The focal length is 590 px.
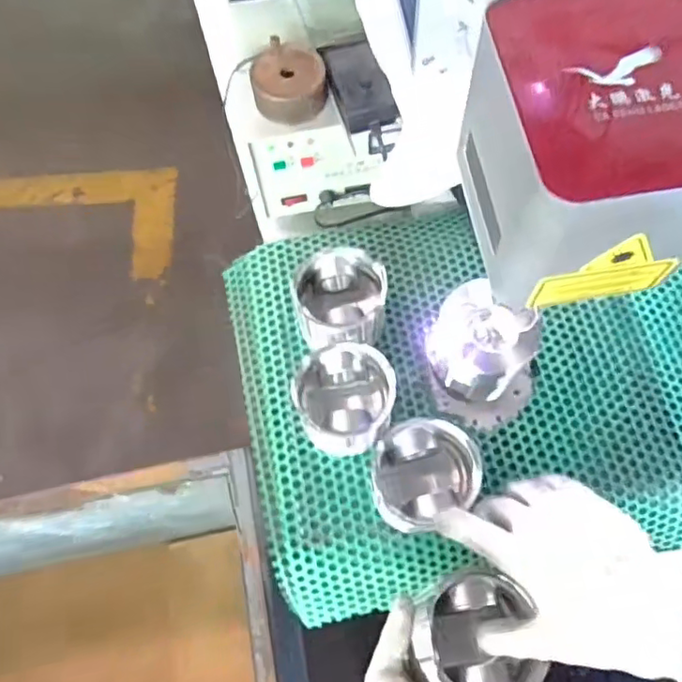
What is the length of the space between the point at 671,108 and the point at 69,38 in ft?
7.954

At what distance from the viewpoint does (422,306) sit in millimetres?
656

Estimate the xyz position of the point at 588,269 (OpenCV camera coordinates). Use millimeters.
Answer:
(119, -34, 283)

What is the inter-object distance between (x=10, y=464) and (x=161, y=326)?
52.3cm

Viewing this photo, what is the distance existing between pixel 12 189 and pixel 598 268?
5.983 ft

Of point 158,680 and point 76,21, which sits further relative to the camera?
point 76,21

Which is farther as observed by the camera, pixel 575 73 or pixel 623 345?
pixel 623 345

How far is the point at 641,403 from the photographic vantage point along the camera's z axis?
60.8cm

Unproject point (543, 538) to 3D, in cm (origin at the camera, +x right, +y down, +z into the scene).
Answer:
(13.8, 13.4, 40.3)

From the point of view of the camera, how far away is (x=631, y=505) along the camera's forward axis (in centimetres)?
57.9

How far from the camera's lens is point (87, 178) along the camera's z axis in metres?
1.756

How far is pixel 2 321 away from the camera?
156.2 cm

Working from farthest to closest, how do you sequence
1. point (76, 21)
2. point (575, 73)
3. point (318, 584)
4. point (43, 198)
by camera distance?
point (76, 21) → point (43, 198) → point (318, 584) → point (575, 73)

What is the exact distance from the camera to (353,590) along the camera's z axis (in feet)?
1.886

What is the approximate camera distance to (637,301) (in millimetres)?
652

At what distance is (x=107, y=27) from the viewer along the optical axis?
83.02 inches

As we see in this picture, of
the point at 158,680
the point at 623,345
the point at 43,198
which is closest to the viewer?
the point at 623,345

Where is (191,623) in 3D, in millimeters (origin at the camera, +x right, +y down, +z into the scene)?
(-262, 495, 1051)

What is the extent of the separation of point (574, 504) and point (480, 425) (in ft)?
0.633

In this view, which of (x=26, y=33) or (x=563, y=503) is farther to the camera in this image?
(x=26, y=33)

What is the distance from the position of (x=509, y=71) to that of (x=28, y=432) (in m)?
1.577

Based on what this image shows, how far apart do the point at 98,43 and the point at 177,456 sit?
5.263 feet

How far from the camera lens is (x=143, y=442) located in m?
1.465
